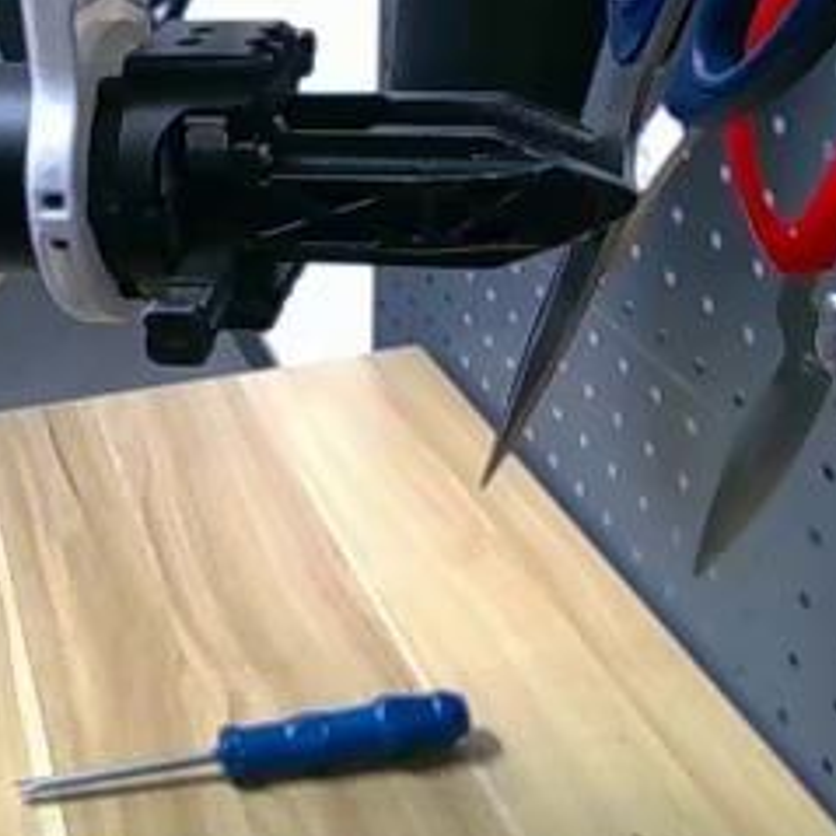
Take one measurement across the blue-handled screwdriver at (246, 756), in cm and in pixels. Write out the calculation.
Real span ≈ 15.2 cm
Edge pixels: (22, 796), (467, 717)
Apparent span = √((467 - 22)² + (796 - 717)²) = 452 px
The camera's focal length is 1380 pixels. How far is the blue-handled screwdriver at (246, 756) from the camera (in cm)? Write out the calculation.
Distance = focal length × real span / apparent span = 1380 × 15.2 / 452 = 46.4 cm
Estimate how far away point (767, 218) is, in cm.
29.9
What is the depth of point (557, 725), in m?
0.477
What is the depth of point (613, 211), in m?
0.271
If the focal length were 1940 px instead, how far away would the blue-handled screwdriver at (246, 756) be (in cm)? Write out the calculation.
Distance = focal length × real span / apparent span = 1940 × 15.2 / 452 = 65.2 cm
